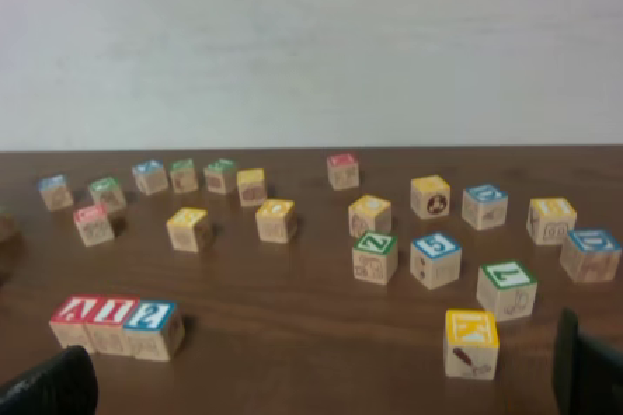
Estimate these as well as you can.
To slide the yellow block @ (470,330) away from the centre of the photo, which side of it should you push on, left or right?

left

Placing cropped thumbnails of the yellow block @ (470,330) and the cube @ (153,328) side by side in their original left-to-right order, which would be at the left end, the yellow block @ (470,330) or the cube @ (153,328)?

the cube

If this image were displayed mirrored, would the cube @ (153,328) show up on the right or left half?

right

